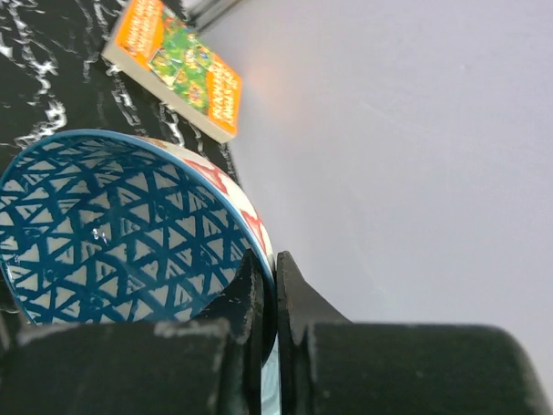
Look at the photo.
### between the blue patterned bowl near (117, 234) and the point at (270, 190) which is further from camera
The point at (270, 190)

### between the point at (167, 223) and the point at (495, 394) which is further from camera
The point at (167, 223)

### between the point at (369, 269) and the point at (250, 298) which is further from camera
The point at (369, 269)

### What's the camera's distance to the point at (340, 207), in centimetres?
~53.6 cm

